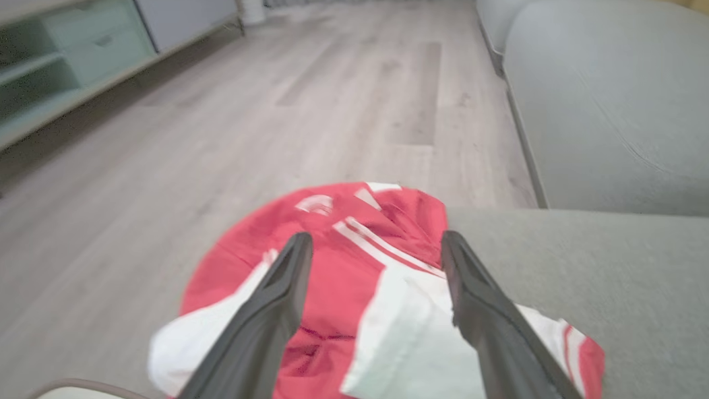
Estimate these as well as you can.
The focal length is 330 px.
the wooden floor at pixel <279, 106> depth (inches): 59.9
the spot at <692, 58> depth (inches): 23.6
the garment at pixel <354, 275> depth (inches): 9.2
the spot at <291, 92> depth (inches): 64.3
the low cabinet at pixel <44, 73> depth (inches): 55.7
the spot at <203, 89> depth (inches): 70.7
